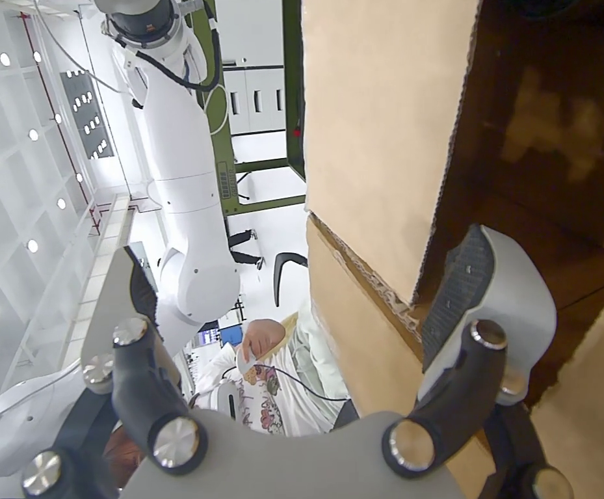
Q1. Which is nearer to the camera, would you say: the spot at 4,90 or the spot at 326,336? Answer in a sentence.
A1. The spot at 326,336 sits closer.

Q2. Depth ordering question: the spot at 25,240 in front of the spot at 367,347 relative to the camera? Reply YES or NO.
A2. NO

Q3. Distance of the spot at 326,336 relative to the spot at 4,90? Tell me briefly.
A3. roughly 7.07 metres

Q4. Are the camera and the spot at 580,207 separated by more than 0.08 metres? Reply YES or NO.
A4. YES

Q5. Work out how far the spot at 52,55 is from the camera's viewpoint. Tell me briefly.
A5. Around 5.16 metres.

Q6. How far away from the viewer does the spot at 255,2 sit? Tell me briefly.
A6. About 1.52 metres.

